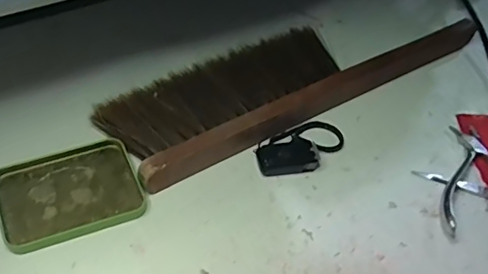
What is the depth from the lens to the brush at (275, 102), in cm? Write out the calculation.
Edge pixels: (137, 168), (474, 24)
True span across the line of sight: about 31.8 cm
Span in pixels = sqrt((474 - 137)^2 + (168 - 24)^2) = 366 px
Focal length: about 490 px
Distance from the camera = focal length * true span / span in pixels = 490 * 31.8 / 366 = 42.6 cm
